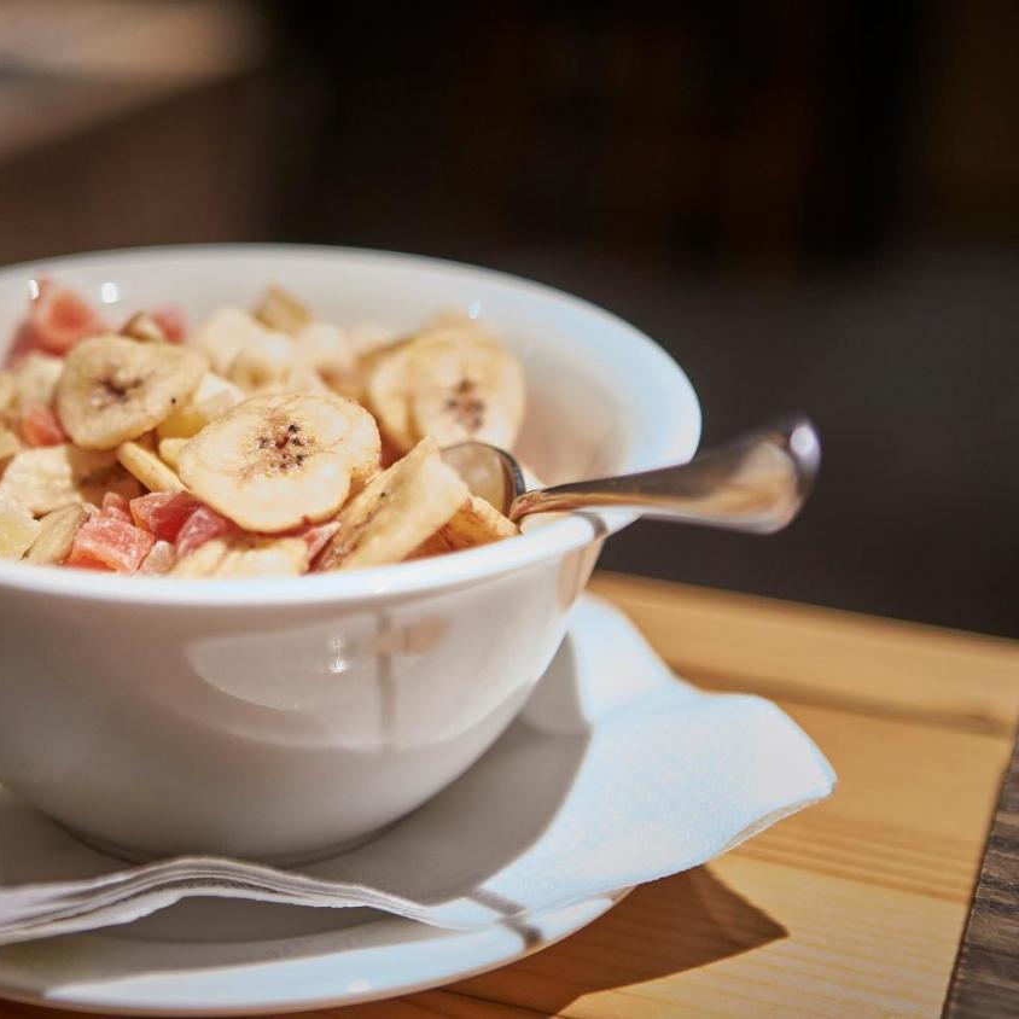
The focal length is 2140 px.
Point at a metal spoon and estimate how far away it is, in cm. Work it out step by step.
Pixel: (671, 491)
Opposite edges: (471, 485), (814, 477)
Span in the image = √((814 - 471)² + (485 - 477)²) = 343 px
True span ≈ 5.2 cm
Distance from the camera = focal length × true span / span in the image = 2140 × 5.2 / 343 = 32.4 cm
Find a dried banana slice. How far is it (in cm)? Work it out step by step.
Pixel: (283, 458)
Opposite edges: (184, 479), (378, 440)
Span in the image = √((378 - 184)² + (479 - 440)²) = 198 px
True span ≈ 3.4 cm
Distance from the camera = focal length × true span / span in the image = 2140 × 3.4 / 198 = 36.7 cm
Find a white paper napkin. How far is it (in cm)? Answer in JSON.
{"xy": [435, 865], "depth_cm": 36.9}
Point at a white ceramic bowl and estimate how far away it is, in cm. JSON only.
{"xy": [227, 656], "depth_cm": 32.8}
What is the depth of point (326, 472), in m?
0.361
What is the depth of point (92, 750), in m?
0.346
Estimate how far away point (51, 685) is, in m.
0.339
